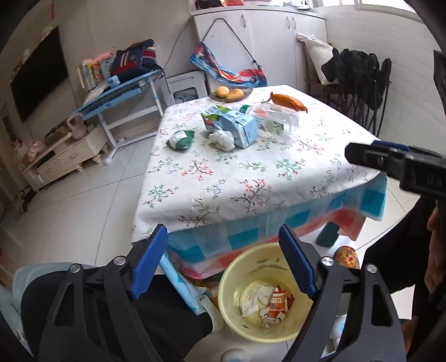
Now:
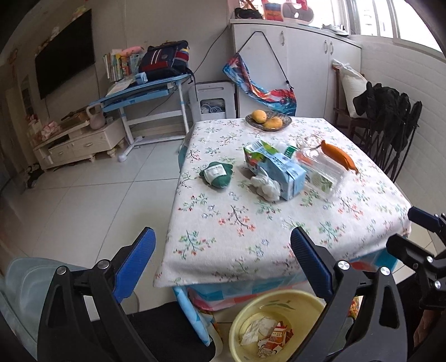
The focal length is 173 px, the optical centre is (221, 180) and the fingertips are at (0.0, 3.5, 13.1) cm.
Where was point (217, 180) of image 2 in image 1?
[179, 143]
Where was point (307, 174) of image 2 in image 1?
[260, 124]
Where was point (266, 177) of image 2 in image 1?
[220, 130]
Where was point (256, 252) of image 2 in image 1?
[213, 190]
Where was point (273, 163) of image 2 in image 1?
[225, 118]
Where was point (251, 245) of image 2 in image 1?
[209, 186]
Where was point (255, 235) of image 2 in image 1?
[213, 177]
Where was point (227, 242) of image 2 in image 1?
[188, 187]
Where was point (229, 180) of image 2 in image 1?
[191, 142]
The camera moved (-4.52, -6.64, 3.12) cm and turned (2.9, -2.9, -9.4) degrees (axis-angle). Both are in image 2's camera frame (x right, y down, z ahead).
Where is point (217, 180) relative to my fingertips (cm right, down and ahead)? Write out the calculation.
Match in image 1: (179, 143)
Lens distortion: too large to triangulate
Depth by eye ≈ 29.2 cm
Right of the camera = (x − centre x) × depth / focal length = (217 − 221) × 29.2 / 173 = -0.7 cm
Down from the camera = (y − centre y) × depth / focal length = (180 − 180) × 29.2 / 173 = 0.0 cm
From the fingertips = (right, down, depth) − fingertips = (-0.7, 0.0, 29.2) − (0.0, 3.5, 13.1) = (-0.7, -3.5, 16.1) cm
If I closed now, would that point be between the fingertips? no
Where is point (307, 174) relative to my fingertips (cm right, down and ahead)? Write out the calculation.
Match in image 1: (260, 124)
Lens distortion: too large to triangulate
Depth by eye ≈ 27.3 cm
Right of the camera ≈ 14.8 cm
Down from the camera ≈ -1.1 cm
From the fingertips = (right, down, depth) − fingertips = (14.8, -1.1, 27.3) − (0.0, 3.5, 13.1) = (14.8, -4.6, 14.2) cm
If I closed now, would that point be between the fingertips? no
